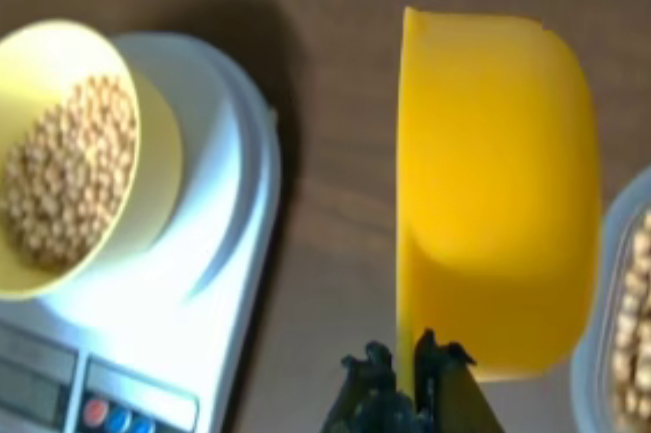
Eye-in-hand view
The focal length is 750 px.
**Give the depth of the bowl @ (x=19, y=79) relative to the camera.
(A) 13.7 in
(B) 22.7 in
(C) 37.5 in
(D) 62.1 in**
A

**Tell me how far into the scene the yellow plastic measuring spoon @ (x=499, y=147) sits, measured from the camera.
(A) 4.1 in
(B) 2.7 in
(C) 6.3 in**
A

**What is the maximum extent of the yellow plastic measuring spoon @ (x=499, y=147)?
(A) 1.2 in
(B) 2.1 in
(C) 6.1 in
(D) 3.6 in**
B

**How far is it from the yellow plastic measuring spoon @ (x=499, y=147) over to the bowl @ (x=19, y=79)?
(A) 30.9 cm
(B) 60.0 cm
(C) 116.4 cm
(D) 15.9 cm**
A

